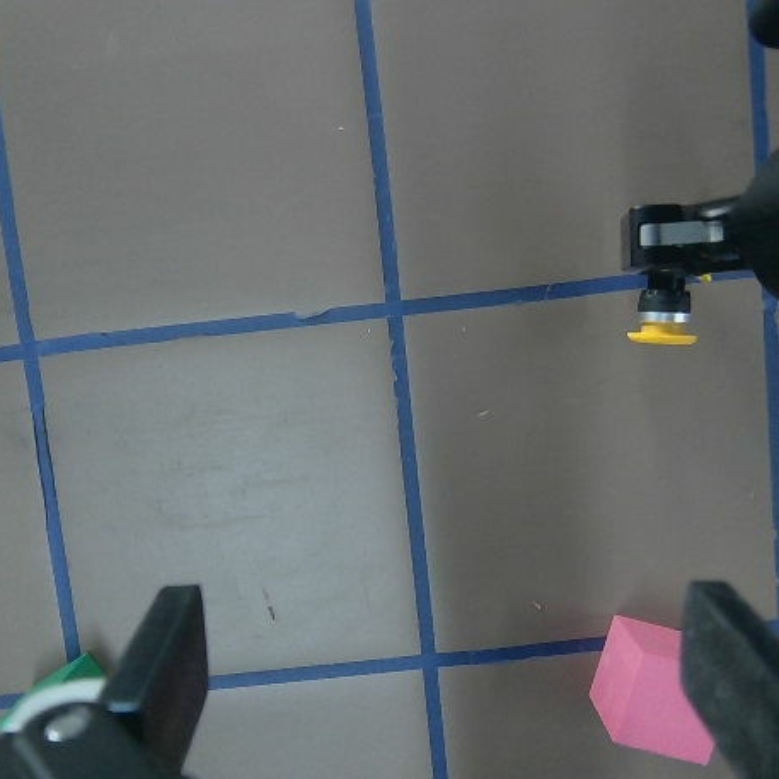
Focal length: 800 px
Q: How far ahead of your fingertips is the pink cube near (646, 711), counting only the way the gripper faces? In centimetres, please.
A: 28.0 centimetres
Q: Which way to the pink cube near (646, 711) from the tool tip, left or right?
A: right
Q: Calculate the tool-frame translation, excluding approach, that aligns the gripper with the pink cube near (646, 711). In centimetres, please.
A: right: 13.7 centimetres and down: 20.3 centimetres
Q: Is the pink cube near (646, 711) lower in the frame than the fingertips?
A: yes
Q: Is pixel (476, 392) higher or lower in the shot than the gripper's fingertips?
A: higher
